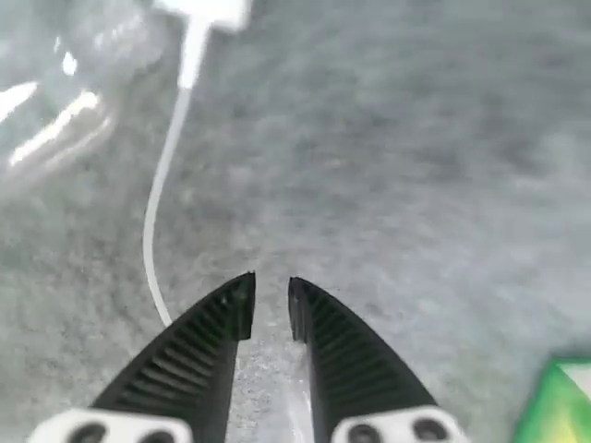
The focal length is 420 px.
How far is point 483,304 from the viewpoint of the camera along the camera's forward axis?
0.172m

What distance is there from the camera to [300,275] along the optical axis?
0.163 m

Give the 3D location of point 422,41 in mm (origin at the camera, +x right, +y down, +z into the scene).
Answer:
(37, -57, 131)

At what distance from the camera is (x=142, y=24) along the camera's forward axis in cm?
12.5

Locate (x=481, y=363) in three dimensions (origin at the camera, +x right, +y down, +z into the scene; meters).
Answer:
(0.078, 0.062, 0.184)

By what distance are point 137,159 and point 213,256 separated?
0.044 meters

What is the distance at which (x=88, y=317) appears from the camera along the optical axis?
0.166 meters

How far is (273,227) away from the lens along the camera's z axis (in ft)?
0.506

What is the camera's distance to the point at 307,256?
160mm

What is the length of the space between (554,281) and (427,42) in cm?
10.8

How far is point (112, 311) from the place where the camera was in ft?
0.541

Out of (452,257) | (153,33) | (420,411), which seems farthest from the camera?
(452,257)

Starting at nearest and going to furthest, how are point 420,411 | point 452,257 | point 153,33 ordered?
1. point 420,411
2. point 153,33
3. point 452,257

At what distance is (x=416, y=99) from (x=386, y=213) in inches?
1.63

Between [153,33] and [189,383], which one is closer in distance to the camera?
[189,383]

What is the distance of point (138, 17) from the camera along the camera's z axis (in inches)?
4.88

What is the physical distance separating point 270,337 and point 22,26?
0.449 ft

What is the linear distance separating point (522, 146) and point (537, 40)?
0.112 ft

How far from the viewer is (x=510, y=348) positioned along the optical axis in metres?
0.181

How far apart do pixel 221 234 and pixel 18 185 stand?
0.232ft

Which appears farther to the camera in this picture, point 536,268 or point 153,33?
point 536,268

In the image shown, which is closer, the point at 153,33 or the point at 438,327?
the point at 153,33

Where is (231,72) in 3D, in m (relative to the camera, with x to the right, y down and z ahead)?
(-0.023, -0.047, 0.132)
